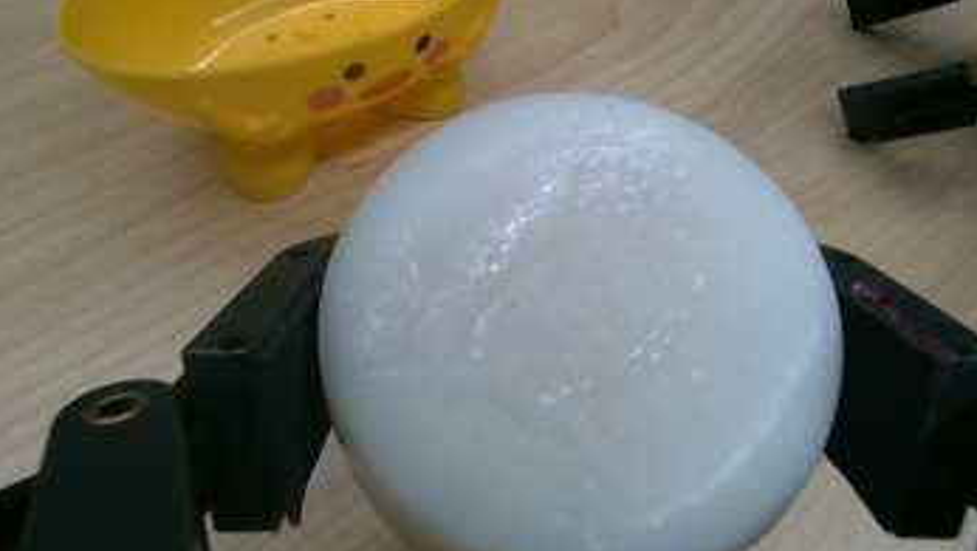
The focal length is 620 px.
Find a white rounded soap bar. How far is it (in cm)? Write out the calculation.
Pixel: (580, 323)
Edges: (320, 336), (840, 336)
Span in the image = 840 - 320 = 520 px
Real span ≈ 6.3 cm
Distance from the camera = focal length · real span / span in the image = 620 · 6.3 / 520 = 7.5 cm
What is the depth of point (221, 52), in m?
0.185
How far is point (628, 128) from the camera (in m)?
0.081
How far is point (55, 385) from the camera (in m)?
0.152
